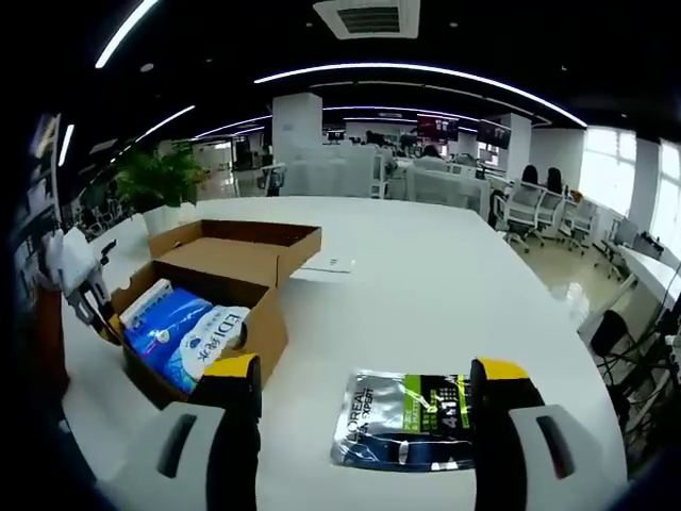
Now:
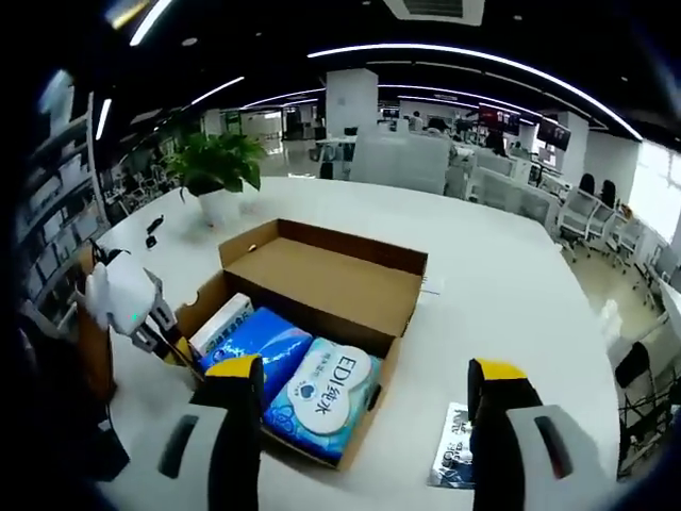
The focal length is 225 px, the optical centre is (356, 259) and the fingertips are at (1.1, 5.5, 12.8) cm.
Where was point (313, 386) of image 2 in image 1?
[200, 339]
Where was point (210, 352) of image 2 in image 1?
[133, 325]
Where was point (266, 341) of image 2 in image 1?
[175, 309]
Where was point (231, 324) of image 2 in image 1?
[153, 303]
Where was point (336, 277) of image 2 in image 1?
[239, 255]
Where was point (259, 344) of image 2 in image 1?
[169, 312]
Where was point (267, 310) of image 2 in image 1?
[182, 289]
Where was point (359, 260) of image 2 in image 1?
[266, 244]
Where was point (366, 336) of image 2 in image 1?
[250, 294]
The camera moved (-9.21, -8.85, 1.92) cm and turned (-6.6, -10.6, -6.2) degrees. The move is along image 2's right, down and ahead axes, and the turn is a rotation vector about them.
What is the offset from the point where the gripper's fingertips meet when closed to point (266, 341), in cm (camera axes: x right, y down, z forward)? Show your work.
Same point in image 1: (175, 309)
Lens distortion: significant, but it mostly cancels in the depth
Without the rotation = (175, 309) rotated by (6.6, 10.6, 6.2) degrees = (235, 263)
Shift in y = 263 - 341 = -78 px
Pixels from centre = 263 - 259 = 4 px
Depth = (focal length × move down - pixels from centre × move ahead) / shift = (225 × (-8.85) - 4 × 1.92) / (-78) = (-1991.25 - 7.68) / (-78) = -1998.93 / (-78) = 25.6 cm
Right of the camera ≈ -11.4 cm
Down from the camera ≈ 10.3 cm
From the fingertips = (right, down, depth) - fingertips = (-11.4, 10.3, 25.6) - (1.1, 5.5, 12.8) = (-12.5, 4.8, 12.8) cm
Would closing now pinch that exact spot? no
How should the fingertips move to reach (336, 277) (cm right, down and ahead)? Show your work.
Same point in image 1: (239, 255)
Lens distortion: small
Without the rotation = (239, 255) rotated by (6.6, 10.6, 6.2) degrees = (289, 220)
Shift in y = 220 - 277 = -57 px
Pixels from centre = 220 - 259 = -39 px
Depth = (focal length × move down - pixels from centre × move ahead) / shift = (225 × (-8.85) - (-39) × 1.92) / (-57) = (-1991.25 - (-74.88)) / (-57) = -1916.37 / (-57) = 33.6 cm
Right of the camera = (x - centre x) × depth / focal length = (336 - 356) × 33.6 / 225 = -3.0 cm
Down from the camera = (y - centre y) × depth / focal length = (277 - 259) × 33.6 / 225 = 2.7 cm
From the fingertips = (right, down, depth) - fingertips = (-3.0, 2.7, 33.6) - (1.1, 5.5, 12.8) = (-4.1, -2.8, 20.8) cm
Would closing now pinch that exact spot? no
